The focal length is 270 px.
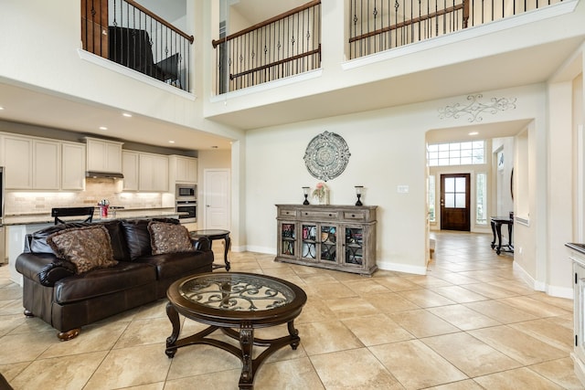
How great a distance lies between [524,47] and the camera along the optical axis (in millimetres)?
2588

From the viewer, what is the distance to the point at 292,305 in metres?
1.76

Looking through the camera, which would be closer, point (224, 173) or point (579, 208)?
point (579, 208)

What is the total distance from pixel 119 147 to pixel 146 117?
267cm

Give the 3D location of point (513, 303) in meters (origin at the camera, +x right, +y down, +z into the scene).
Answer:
(2.44, 1.20, 2.97)

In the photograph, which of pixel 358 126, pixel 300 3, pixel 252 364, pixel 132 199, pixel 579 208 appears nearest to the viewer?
pixel 252 364

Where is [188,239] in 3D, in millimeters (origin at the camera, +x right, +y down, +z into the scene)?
(-1352, 584, 3504)

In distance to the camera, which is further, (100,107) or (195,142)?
(195,142)

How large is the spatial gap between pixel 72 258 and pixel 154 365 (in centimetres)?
136

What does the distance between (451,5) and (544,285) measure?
17.3 feet

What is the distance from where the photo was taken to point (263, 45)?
599 centimetres

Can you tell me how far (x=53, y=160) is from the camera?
200 inches

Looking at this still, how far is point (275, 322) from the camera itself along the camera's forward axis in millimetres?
1640

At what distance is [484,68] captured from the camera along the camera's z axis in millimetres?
2988

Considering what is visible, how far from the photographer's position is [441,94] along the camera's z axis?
3748 mm

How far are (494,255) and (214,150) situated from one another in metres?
7.09

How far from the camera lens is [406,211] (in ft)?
13.8

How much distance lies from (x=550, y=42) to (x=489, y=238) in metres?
6.41

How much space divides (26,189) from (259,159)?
4.20 m

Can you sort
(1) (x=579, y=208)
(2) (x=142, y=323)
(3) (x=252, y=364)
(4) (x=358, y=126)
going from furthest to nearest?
(4) (x=358, y=126), (1) (x=579, y=208), (2) (x=142, y=323), (3) (x=252, y=364)

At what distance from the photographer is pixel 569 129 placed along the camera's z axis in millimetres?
3111

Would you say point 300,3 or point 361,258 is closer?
point 361,258

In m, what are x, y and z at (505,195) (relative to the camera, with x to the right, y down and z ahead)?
(5.73, 0.00, 7.22)
